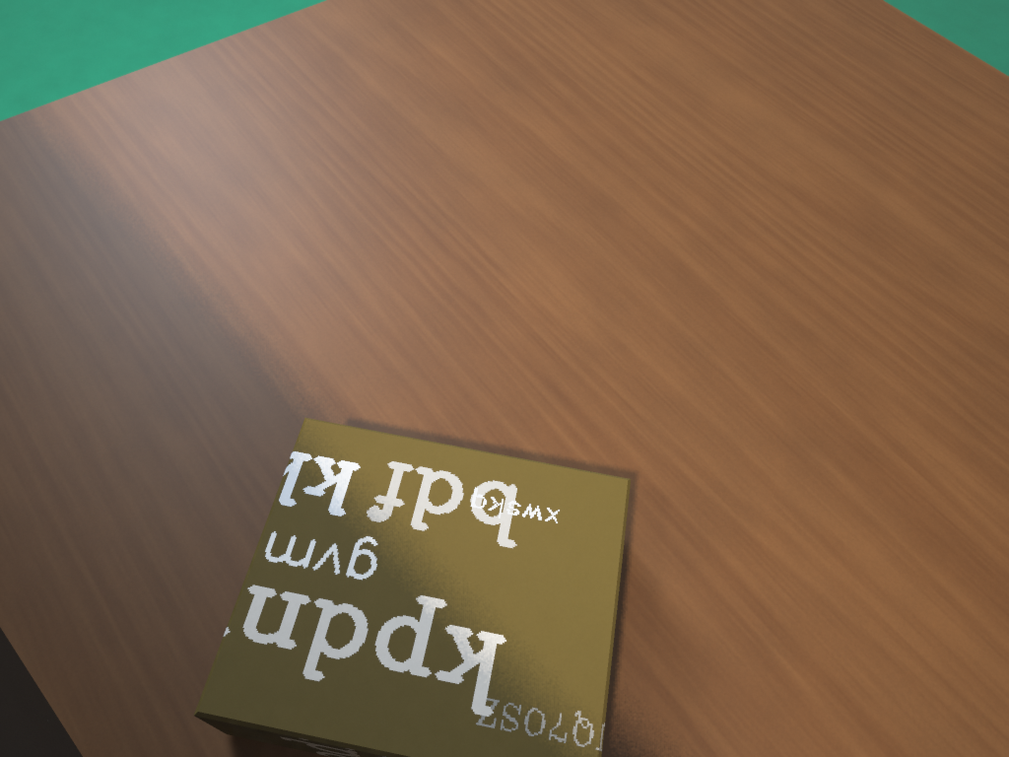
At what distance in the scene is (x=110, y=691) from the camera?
182 mm

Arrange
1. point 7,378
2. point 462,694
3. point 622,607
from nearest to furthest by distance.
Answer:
point 462,694, point 622,607, point 7,378

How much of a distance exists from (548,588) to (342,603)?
4.5 cm

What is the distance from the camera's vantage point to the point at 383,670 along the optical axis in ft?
0.528

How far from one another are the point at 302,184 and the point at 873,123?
0.728 ft

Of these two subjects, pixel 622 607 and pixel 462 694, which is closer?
pixel 462 694

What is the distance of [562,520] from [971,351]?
0.516ft

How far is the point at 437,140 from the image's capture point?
288 millimetres

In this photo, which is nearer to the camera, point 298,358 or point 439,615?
point 439,615

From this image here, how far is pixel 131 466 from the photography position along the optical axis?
213 mm

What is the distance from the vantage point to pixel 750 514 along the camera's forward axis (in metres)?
0.214

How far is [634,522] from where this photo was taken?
211 millimetres

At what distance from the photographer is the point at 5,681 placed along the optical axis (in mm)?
165

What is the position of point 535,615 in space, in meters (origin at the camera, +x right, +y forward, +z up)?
(0.007, 0.169, -0.052)

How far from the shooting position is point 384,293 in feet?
0.817

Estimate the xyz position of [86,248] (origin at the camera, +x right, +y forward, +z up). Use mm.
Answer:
(-137, 253, 42)

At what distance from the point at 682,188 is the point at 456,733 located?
20.2cm

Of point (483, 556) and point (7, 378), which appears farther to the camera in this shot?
point (7, 378)

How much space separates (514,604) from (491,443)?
0.061 meters

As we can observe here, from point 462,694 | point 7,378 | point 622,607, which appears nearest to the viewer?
point 462,694

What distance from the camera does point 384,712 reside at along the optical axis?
157 millimetres

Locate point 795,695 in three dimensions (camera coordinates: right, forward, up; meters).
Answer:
(0.071, 0.189, -0.077)

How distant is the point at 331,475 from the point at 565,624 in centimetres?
6.4
